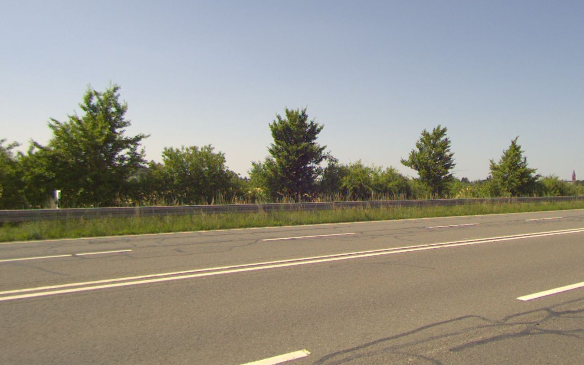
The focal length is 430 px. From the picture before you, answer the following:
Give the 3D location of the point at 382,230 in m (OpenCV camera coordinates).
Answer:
(2.63, 1.33, 12.23)

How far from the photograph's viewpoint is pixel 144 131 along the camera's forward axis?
1982 cm

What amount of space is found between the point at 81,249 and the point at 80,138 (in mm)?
9494

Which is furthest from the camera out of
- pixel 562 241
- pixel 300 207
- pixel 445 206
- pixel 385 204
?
pixel 445 206

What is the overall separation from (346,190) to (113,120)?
37.2 ft

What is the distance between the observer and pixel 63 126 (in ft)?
58.1

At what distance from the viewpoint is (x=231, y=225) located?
14.5 m

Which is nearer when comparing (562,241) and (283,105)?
(562,241)

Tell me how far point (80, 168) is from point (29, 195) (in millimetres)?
1989

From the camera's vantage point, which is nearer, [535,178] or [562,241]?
[562,241]

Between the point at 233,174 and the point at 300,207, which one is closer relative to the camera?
the point at 300,207

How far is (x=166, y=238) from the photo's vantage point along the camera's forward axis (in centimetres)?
1102

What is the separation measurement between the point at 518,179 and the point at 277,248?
1184 inches

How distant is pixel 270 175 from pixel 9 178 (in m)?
10.7

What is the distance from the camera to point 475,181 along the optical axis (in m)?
31.0

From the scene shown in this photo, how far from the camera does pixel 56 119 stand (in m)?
17.9

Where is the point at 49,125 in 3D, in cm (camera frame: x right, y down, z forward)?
(-971, -223, 1818)

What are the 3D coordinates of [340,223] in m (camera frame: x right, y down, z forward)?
(1.71, 1.37, 14.84)

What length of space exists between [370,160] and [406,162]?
4.27m

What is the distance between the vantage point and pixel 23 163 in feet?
56.8

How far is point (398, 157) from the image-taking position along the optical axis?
96.6 feet

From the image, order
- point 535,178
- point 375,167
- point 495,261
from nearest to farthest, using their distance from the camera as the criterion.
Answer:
1. point 495,261
2. point 375,167
3. point 535,178

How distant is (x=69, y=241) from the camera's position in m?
10.9
